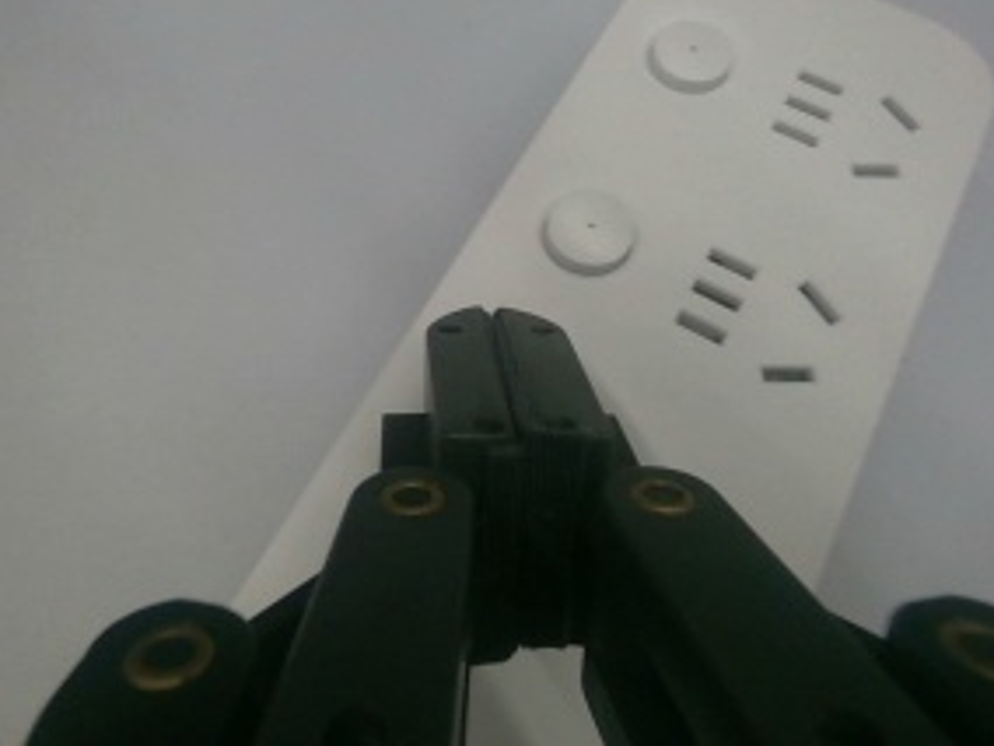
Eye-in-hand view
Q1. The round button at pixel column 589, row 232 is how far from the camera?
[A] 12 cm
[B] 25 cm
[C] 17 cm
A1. A

